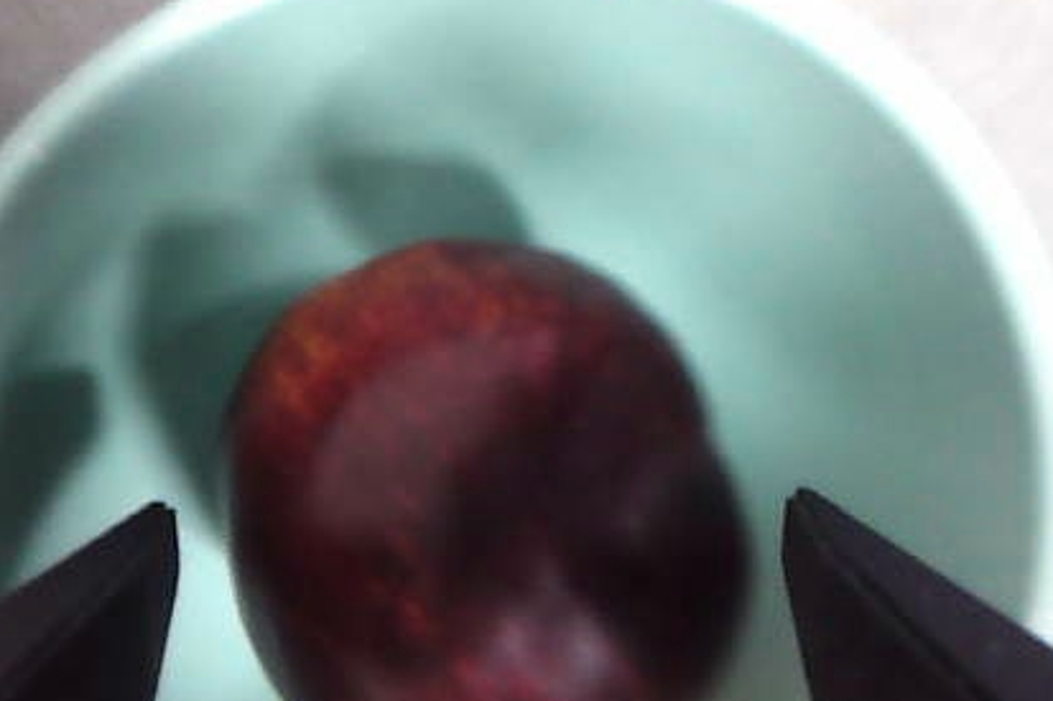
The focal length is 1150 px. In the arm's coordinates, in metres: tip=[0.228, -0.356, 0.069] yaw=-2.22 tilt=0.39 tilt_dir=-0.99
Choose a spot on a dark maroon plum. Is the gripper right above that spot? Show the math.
Dark maroon plum: pixel (480, 518)
Going straight down, the gripper lands at: (495, 529)
Gap right in the picture: about -0.003 m
Gap up in the picture: about 0.004 m
Picture right, in the arm's axes = (cos(yaw), sin(yaw)) = (cos(-2.22), sin(-2.22)) = (-0.605, -0.797)
Picture up, in the arm's axes = (-sin(yaw), cos(yaw)) = (0.797, -0.605)
Move = gap right * picture right + gap up * picture up = -0.003 * (-0.605, -0.797) + 0.004 * (0.797, -0.605) = (0.005, 0.000) m
Goal = tip + move = (0.228, -0.356) + (0.005, 0.000) = (0.233, -0.356) m
Distance to move = sqrt(0.005^2 + 0.000^2) = 0.005 m
Lined up (within 0.02 m)? 0.005 < 0.02, so yes
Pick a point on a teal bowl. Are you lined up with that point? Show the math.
Teal bowl: pixel (812, 187)
Going straight down, the gripper lands at: (495, 529)
Gap right in the picture: about 0.039 m
Gap up in the picture: about 0.037 m
Picture right, in the arm's axes = (cos(yaw), sin(yaw)) = (cos(-2.22), sin(-2.22)) = (-0.605, -0.797)
Picture up, in the arm's axes = (-sin(yaw), cos(yaw)) = (0.797, -0.605)
Move = gap right * picture right + gap up * picture up = 0.039 * (-0.605, -0.797) + 0.037 * (0.797, -0.605) = (0.006, -0.053) m
Goal = tip + move = (0.228, -0.356) + (0.006, -0.053) = (0.234, -0.409) m
Distance to move = sqrt(0.006^2 + (-0.053)^2) = 0.053 m
Lined up (within 0.02 m)? 0.053 >= 0.02, so no
